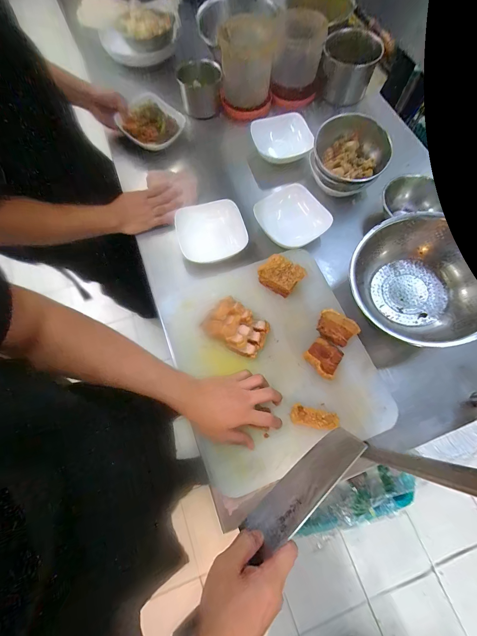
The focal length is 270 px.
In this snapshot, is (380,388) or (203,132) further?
(203,132)

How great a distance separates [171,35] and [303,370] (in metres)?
1.037

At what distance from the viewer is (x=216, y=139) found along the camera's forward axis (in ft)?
2.457

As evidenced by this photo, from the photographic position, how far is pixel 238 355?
534 millimetres

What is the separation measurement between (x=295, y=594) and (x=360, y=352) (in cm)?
127.8

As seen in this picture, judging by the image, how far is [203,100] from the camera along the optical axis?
0.777m

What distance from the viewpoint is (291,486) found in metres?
0.382

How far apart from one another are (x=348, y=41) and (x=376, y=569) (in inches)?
75.31

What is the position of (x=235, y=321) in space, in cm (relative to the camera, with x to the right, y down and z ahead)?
(-0.6, 0.7, 49.4)

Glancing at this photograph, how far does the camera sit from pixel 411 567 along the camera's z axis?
3.686 ft

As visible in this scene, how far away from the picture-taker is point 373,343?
0.585 metres

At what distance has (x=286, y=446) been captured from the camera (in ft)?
1.502

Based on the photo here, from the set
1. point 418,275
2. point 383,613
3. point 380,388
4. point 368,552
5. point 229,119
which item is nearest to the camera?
point 380,388

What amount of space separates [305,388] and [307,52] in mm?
878

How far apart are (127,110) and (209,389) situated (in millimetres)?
760

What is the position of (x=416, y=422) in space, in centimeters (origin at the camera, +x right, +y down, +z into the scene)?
(33.9, 19.8, 51.2)

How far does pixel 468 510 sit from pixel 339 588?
2.203 ft

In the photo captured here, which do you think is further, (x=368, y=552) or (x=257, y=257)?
(x=368, y=552)

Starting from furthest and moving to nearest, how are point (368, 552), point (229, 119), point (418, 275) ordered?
point (368, 552), point (229, 119), point (418, 275)

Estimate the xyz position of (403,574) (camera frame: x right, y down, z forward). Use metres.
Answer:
(0.679, 1.051, 1.107)

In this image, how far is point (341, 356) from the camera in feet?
1.633

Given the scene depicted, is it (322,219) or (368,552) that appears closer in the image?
(322,219)

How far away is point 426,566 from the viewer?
3.656 ft
